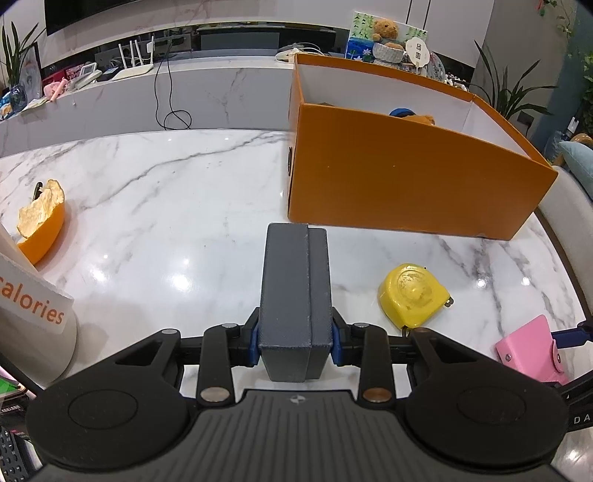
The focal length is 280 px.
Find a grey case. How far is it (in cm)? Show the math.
Pixel: (295, 292)
Endpoints: (260, 302), (331, 302)
Size in the image = 331 - 260 = 71 px
True size: about 3.1 cm
Distance from the camera = focal length * true size / size in the image = 280 * 3.1 / 71 = 12.2 cm
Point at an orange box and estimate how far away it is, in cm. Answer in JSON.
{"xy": [407, 178], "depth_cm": 21.8}
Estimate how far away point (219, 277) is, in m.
0.217
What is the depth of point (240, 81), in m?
1.001
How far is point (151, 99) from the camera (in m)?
1.003
